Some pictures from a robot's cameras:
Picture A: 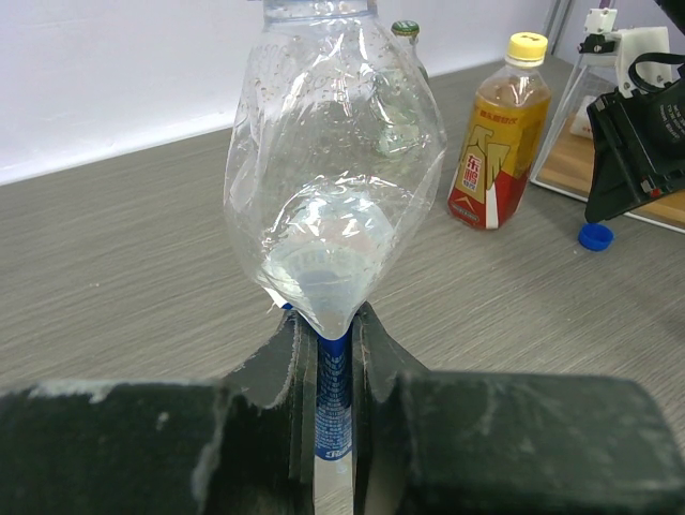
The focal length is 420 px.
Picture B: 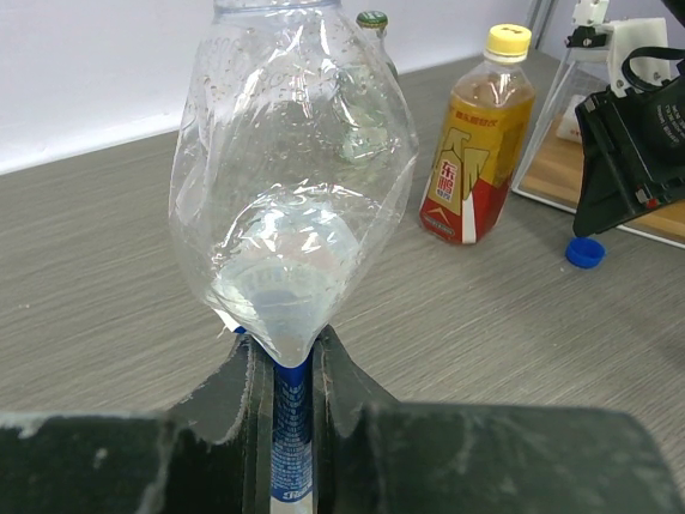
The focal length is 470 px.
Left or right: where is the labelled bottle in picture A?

right

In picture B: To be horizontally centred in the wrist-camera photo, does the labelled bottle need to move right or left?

left

